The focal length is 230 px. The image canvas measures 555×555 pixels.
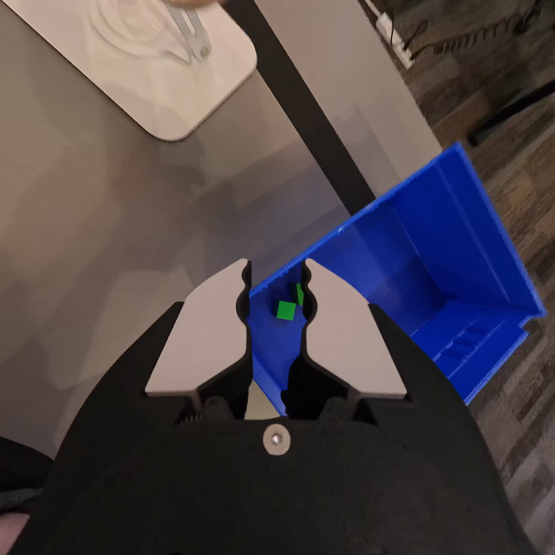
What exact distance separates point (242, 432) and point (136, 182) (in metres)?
0.282

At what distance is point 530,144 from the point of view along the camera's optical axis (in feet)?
4.711

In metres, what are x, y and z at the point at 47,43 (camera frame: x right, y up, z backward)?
(-0.229, 0.233, -0.232)

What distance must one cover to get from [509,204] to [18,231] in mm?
2043

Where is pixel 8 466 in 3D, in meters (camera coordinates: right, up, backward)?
(-0.242, -0.170, -0.209)

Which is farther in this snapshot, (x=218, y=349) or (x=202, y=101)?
(x=202, y=101)

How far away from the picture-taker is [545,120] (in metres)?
1.469

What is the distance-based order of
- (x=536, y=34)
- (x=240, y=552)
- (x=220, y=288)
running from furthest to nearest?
(x=536, y=34)
(x=220, y=288)
(x=240, y=552)

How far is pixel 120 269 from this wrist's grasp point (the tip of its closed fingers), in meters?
0.194

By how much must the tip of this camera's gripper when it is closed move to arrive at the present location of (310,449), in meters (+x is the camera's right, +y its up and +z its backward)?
(0.007, -0.044, 0.096)

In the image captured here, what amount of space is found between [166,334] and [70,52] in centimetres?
33.7

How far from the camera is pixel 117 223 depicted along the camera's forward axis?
246mm

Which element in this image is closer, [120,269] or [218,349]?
[218,349]

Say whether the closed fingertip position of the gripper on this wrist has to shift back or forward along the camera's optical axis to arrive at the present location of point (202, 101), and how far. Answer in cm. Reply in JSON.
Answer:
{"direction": "forward", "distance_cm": 12.1}

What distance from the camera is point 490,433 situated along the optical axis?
132.0 cm

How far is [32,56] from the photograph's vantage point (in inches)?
9.02

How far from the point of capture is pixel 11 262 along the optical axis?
223mm

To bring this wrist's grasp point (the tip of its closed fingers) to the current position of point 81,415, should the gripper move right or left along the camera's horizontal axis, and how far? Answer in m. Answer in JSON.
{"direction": "left", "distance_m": 0.047}

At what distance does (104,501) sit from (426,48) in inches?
76.06

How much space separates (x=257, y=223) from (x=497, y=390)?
1811 mm

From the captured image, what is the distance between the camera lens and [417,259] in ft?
1.102

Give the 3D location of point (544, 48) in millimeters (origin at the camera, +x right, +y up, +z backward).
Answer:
(1682, 1443, -1469)

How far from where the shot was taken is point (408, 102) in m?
0.338

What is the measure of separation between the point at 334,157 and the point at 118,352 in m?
0.345

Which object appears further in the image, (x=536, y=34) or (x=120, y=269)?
(x=536, y=34)

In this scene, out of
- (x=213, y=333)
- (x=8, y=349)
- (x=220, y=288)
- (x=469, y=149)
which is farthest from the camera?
(x=469, y=149)

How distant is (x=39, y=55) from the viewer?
0.230m
